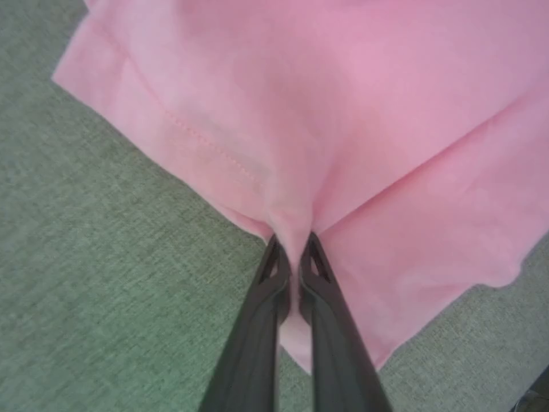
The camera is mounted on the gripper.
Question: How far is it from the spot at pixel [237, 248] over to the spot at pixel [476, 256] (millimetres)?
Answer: 96

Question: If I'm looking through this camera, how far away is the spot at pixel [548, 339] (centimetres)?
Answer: 12.1

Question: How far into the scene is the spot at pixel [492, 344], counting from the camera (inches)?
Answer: 4.5

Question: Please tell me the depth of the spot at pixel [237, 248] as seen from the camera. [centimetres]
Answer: 10.9

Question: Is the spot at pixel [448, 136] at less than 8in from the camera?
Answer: Yep

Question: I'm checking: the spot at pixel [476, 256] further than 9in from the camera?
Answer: Nope

